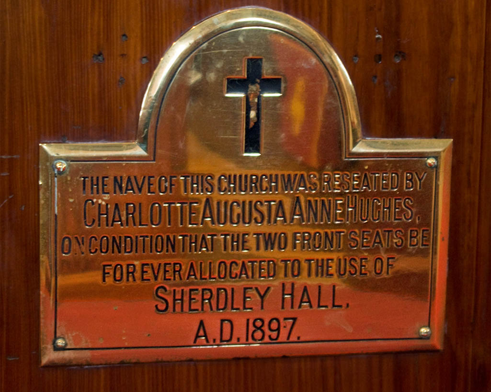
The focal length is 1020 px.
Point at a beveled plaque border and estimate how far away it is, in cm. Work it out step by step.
Location: (148, 155)
Edge pixels: (42, 222), (449, 172)
Size in the image = √((449 − 42)² + (222 − 172)²) = 410 px
Actual size ≈ 20.3 cm
Depth = focal length × actual size ÷ size in the image = 1020 × 20.3 ÷ 410 = 50.5 cm
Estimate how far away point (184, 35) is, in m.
0.498
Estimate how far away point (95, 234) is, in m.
0.499
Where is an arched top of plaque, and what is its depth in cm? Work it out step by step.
Location: (277, 56)
Edge pixels: (161, 62), (352, 87)
Size in the image = √((352 − 161)² + (87 − 62)²) = 193 px
Actual size ≈ 9.4 cm
Depth = focal length × actual size ÷ size in the image = 1020 × 9.4 ÷ 193 = 49.7 cm
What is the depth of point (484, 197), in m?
0.530
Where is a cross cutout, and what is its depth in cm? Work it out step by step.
Location: (253, 100)
Edge pixels: (252, 155), (254, 58)
Size in the image = √((254 − 252)² + (155 − 58)²) = 97 px
Actual size ≈ 4.8 cm
Depth = focal length × actual size ÷ size in the image = 1020 × 4.8 ÷ 97 = 50.5 cm
